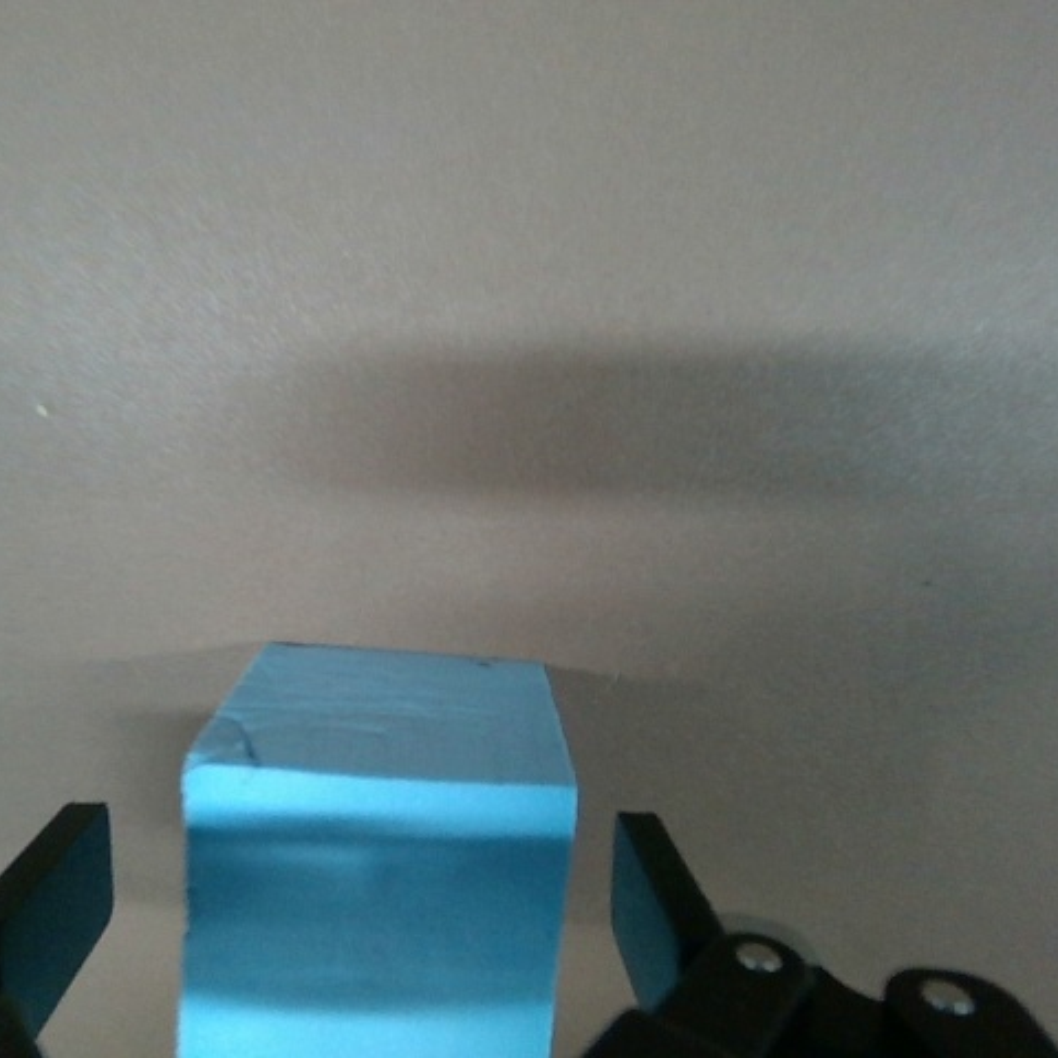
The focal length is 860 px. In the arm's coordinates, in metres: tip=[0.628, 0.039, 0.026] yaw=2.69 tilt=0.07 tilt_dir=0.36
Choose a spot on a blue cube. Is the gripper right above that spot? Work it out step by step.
Blue cube: pixel (375, 869)
Going straight down, the gripper lands at: (363, 861)
Offset right in the image: about 0.006 m
Offset up in the image: about 0.019 m
Image right, in the arm's axes = (cos(yaw), sin(yaw)) = (cos(2.69), sin(2.69)) = (-0.900, 0.436)
Image up, in the arm's axes = (-sin(yaw), cos(yaw)) = (-0.436, -0.900)
Move = offset right * image right + offset up * image up = 0.006 * (-0.900, 0.436) + 0.019 * (-0.436, -0.900) = (-0.014, -0.014) m
New position = tip + move = (0.628, 0.039) + (-0.014, -0.014) = (0.614, 0.025) m
Length of the move = sqrt((-0.014)^2 + (-0.014)^2) = 0.01980 m
Lined up (within 0.02 m)? 0.01980 < 0.02, so yes
